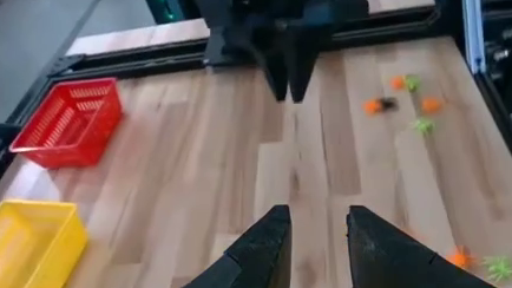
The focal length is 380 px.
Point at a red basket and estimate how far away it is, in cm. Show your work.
Position in the image: (71, 112)
Edge pixels: (47, 168), (91, 80)
Span in pixels = sqrt((91 - 47)**2 + (168 - 80)**2) = 98 px
True span ~ 15.7 cm
Distance = focal length * true span / span in pixels = 380 * 15.7 / 98 = 60.9 cm
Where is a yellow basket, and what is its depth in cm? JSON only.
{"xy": [17, 261], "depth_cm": 47.1}
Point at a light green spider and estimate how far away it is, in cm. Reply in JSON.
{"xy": [499, 266], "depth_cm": 37.7}
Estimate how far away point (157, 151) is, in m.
0.571
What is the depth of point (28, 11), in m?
3.262
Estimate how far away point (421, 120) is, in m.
0.522
